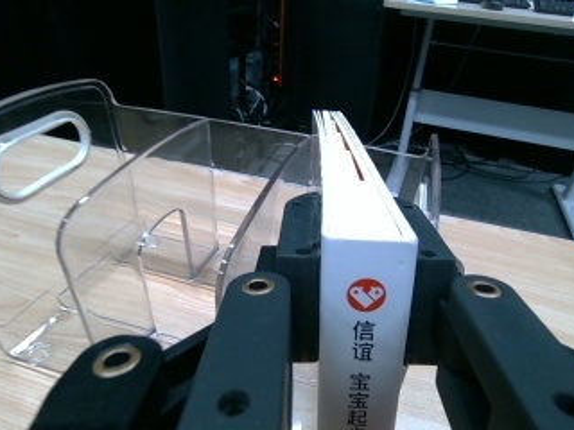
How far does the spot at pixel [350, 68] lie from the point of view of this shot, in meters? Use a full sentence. The depth of the spot at pixel [350, 68] is 1.59 m.
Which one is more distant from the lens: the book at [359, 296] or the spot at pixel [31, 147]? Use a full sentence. Of the book at [359, 296] and the spot at pixel [31, 147], the more remote from the camera is the spot at pixel [31, 147].
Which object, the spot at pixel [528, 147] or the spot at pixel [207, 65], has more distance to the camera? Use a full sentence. When the spot at pixel [528, 147] and the spot at pixel [207, 65] are compared by camera distance, the farther is the spot at pixel [528, 147].
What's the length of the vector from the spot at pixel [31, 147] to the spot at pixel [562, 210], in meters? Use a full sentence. The spot at pixel [31, 147] and the spot at pixel [562, 210] are 1.80 m apart.
